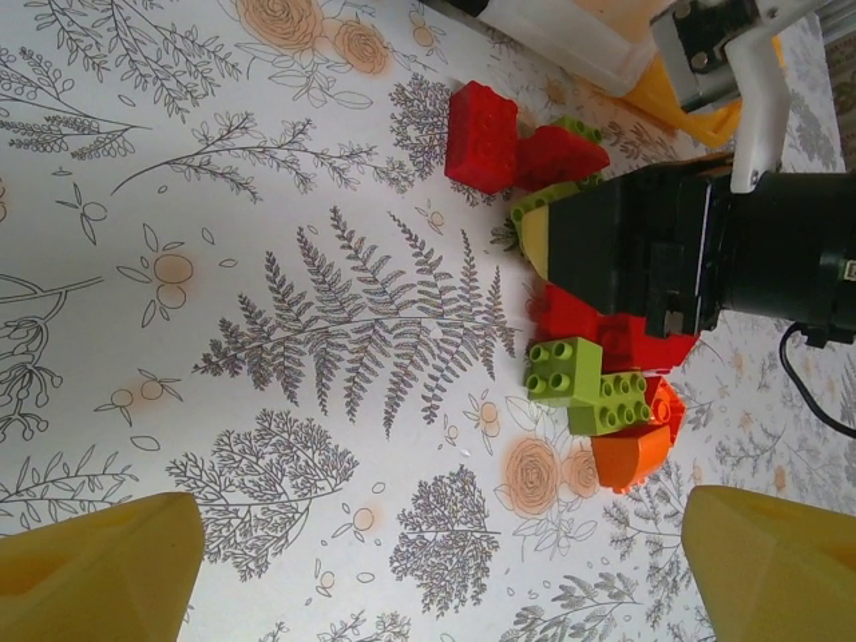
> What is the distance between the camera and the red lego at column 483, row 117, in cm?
26.1cm
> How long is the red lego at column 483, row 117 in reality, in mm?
51mm
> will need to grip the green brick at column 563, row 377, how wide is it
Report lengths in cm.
3.7cm
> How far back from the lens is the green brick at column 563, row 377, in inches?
10.1in
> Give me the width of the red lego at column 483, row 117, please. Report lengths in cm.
3.5cm
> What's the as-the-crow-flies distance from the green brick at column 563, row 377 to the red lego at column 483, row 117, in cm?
13.6cm
